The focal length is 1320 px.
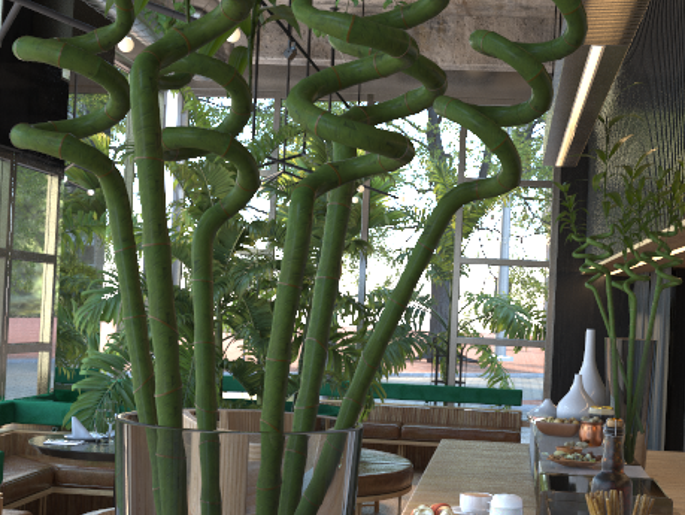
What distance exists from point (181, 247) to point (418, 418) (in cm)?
435

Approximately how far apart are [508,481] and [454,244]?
8.91 m

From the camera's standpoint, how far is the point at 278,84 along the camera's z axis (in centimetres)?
1374

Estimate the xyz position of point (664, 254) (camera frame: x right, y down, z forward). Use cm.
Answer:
(121, -1, 492)

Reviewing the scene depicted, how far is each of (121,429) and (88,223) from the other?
939 centimetres

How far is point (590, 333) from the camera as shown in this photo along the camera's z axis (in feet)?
17.0

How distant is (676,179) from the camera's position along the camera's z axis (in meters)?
4.85

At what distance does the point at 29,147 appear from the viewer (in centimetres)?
111

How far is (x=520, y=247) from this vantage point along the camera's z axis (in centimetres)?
1345

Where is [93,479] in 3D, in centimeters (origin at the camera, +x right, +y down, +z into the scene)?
(-166, 149, 894)

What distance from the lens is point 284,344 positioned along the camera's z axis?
99 centimetres

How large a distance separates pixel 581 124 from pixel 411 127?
30.0 feet

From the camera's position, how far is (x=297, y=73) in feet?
45.0

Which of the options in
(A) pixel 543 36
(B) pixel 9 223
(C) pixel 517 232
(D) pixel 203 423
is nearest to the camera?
(D) pixel 203 423

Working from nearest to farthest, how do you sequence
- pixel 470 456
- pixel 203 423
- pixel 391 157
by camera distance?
pixel 391 157, pixel 203 423, pixel 470 456

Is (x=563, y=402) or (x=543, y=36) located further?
(x=543, y=36)

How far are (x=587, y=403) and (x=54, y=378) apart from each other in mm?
5557

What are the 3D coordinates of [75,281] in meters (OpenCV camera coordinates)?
(-1.99, 0.18, 10.00)

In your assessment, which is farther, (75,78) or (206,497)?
(75,78)

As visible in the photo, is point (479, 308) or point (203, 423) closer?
point (203, 423)

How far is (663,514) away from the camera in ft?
10.1

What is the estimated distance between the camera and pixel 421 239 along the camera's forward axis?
1.08 metres

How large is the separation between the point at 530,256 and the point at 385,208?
5.13 feet
